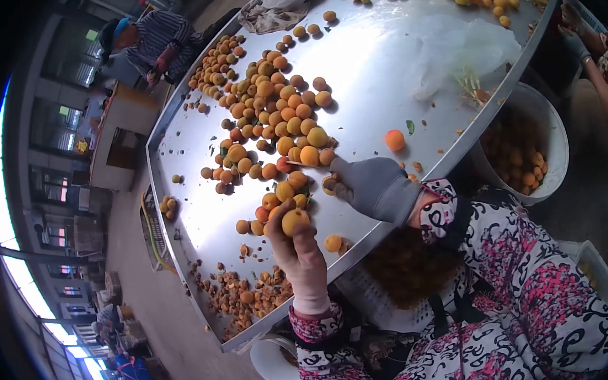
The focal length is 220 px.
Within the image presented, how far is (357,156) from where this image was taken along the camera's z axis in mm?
432

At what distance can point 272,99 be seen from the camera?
21.24 inches

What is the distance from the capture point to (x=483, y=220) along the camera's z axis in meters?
0.189

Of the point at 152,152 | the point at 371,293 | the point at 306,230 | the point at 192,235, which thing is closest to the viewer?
the point at 306,230

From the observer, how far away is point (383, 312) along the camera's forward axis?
547mm

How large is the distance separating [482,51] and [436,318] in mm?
608

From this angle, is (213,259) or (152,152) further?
(152,152)

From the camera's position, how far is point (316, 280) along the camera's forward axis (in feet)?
0.861

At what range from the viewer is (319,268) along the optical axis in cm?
26.3

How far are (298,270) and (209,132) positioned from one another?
64.2 cm

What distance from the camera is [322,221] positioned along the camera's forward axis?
467 mm

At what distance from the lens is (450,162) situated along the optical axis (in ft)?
0.995

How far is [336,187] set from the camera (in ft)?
0.945

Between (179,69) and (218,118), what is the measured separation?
2.208ft

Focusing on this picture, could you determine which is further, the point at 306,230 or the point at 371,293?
the point at 371,293

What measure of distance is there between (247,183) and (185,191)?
0.336 metres

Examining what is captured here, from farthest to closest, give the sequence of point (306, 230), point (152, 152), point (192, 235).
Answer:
point (152, 152)
point (192, 235)
point (306, 230)

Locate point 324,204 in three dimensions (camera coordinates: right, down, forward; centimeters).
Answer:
(4.4, 3.0, 46.1)

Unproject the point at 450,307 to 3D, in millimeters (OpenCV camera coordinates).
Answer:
(351, 294, 386)

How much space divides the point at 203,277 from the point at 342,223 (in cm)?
51.8

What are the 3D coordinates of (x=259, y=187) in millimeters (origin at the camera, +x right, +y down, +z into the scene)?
(-114, -7, 556)

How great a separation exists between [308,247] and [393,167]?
14.8 cm
